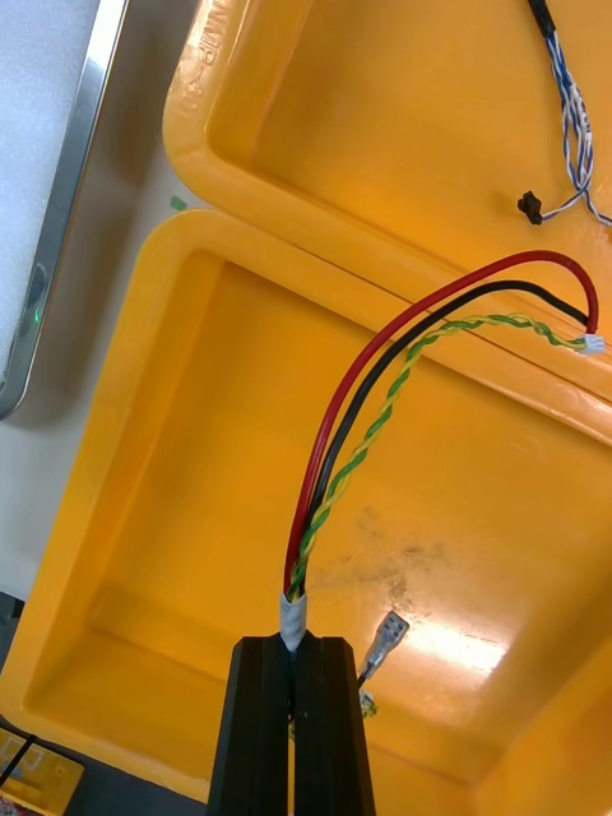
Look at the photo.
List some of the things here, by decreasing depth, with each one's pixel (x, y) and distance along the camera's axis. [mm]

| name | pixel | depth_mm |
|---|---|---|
| yellow plastic device | [43, 782] | 1186 |
| yellow plastic tray | [478, 515] | 283 |
| yellow plastic tray | [395, 143] | 223 |
| blue white twisted cable | [576, 133] | 210 |
| metal framed tray | [80, 126] | 207 |

